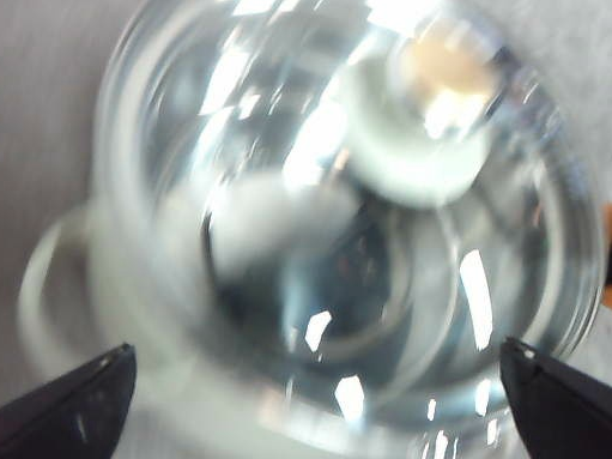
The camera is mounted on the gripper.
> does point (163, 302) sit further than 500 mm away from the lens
no
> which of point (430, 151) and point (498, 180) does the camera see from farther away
point (498, 180)
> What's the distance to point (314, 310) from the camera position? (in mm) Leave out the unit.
340
